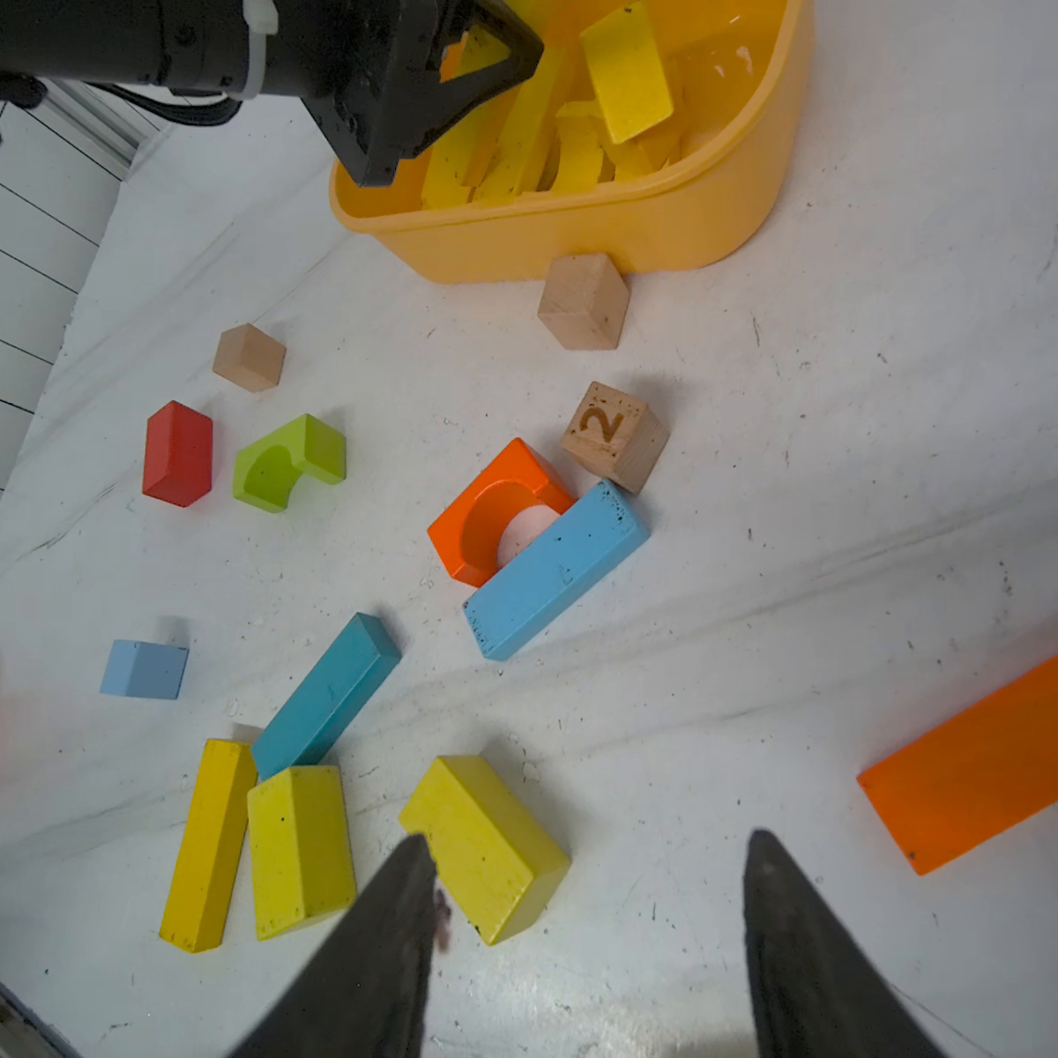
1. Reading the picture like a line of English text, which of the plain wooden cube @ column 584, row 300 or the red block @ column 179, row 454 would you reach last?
the plain wooden cube
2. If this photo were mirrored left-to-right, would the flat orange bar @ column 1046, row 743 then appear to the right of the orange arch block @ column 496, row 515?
no
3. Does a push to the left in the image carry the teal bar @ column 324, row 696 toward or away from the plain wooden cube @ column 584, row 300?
away from
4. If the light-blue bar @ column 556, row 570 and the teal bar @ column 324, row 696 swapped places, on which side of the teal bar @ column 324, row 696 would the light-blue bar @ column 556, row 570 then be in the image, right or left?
left
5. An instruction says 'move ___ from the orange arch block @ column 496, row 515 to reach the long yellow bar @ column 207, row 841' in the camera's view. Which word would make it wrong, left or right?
right
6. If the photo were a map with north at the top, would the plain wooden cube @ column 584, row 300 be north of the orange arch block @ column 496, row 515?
yes
